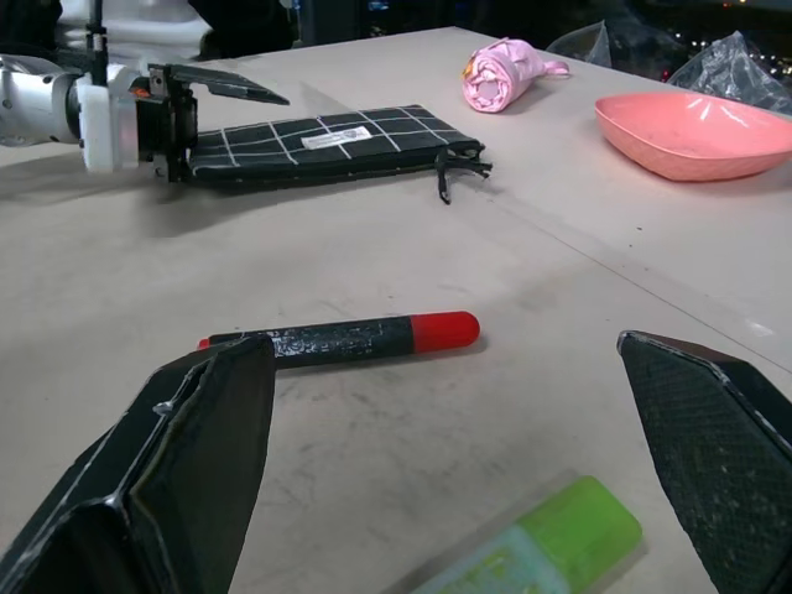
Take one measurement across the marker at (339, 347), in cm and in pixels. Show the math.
Real size ~ 1.7 cm
Edges: (337, 323), (341, 361)
Size in pixels = sqrt((341 - 337)**2 + (361 - 323)**2) = 38 px
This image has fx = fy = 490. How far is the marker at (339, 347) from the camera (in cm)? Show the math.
Depth = focal length * real size / size in pixels = 490 * 1.7 / 38 = 21.9 cm
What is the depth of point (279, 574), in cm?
14.8
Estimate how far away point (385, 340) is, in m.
0.21
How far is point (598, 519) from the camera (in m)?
0.15
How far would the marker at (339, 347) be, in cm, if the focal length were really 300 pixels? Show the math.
Depth = focal length * real size / size in pixels = 300 * 1.7 / 38 = 13.4 cm
